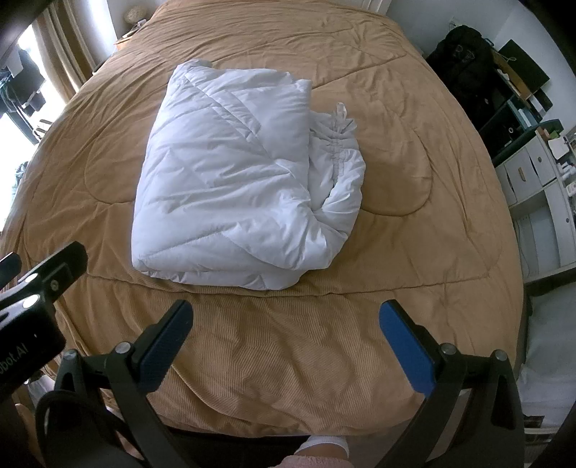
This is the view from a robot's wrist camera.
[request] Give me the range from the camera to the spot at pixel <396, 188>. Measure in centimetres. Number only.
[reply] 34.9
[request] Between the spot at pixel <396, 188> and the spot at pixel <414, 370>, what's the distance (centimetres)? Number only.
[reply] 34.5
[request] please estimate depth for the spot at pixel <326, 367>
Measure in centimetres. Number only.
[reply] 24.6
